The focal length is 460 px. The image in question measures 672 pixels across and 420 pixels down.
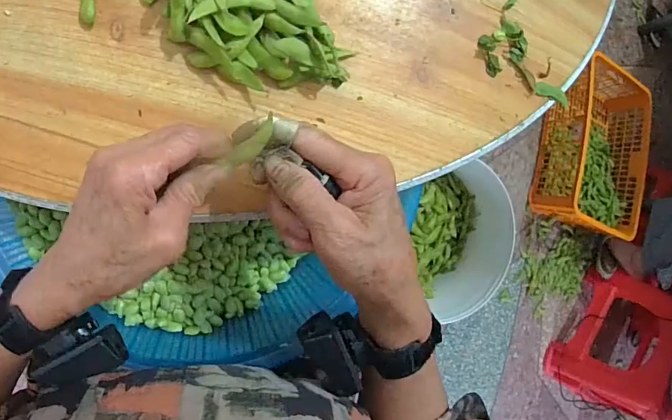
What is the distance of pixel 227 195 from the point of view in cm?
32.4

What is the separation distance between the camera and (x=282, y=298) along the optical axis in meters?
0.448

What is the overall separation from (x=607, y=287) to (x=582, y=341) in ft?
0.576

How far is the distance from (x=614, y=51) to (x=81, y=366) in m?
1.792

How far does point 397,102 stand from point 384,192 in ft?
0.379

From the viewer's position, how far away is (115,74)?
29.4 cm

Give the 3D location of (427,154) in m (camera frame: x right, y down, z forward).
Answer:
(0.075, -0.043, 0.364)

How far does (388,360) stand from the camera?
1.040 ft

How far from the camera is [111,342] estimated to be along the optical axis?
0.888 ft

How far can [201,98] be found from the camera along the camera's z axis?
0.312 metres

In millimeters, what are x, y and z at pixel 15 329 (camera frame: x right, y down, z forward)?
(-191, 79, 227)

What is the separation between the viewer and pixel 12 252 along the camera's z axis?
331 millimetres

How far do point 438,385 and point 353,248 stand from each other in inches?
7.45

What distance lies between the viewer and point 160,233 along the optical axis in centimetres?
23.5

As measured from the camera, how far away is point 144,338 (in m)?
0.381

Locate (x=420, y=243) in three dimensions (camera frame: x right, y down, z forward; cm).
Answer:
(16.8, 6.5, 89.8)
